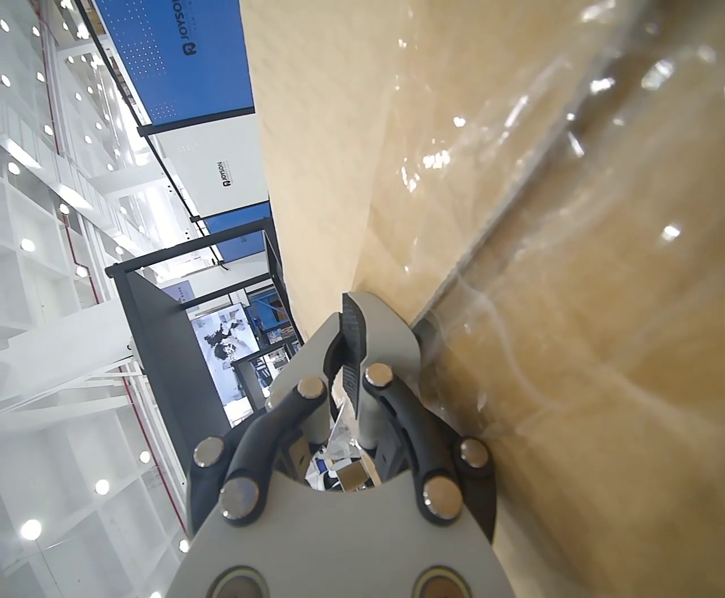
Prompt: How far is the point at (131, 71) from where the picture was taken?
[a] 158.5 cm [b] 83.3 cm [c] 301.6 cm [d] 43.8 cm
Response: a

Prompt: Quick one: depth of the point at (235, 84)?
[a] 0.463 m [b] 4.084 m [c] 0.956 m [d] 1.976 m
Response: d

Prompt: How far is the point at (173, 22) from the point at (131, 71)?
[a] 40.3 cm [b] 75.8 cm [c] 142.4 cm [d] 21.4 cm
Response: a

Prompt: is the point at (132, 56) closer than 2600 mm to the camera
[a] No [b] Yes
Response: b

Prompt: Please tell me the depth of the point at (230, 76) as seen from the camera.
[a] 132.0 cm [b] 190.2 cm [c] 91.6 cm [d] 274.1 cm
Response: b

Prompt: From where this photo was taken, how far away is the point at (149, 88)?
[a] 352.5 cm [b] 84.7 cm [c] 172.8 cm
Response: c

